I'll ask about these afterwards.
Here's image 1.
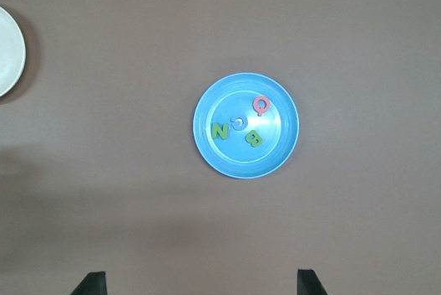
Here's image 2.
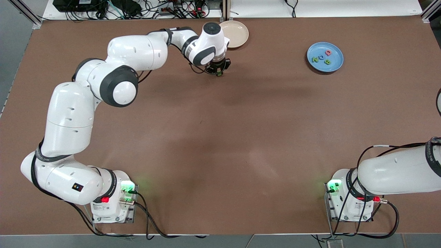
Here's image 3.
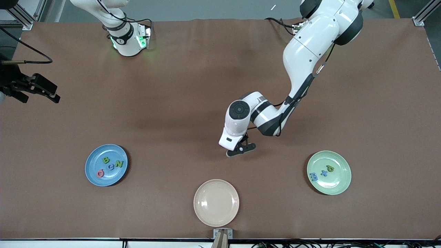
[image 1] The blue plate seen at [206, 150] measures 20.0 centimeters across.
